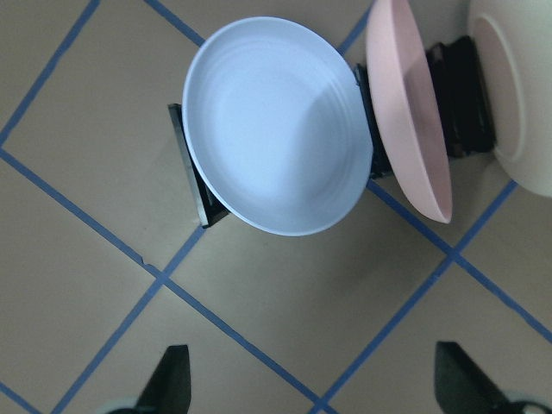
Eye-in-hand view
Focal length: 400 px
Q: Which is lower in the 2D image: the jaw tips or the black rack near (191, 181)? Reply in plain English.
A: The jaw tips are lower in the 2D image.
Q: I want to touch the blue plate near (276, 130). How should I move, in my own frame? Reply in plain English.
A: I can touch the blue plate with my fingertips by moving 0.6 in to the left, 4.2 in up and 9.8 in forward.
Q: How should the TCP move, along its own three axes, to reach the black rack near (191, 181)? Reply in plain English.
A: From the current fingertip position, the black rack is reached by moving 3.8 in to the left, 2.3 in up and 8.8 in forward.
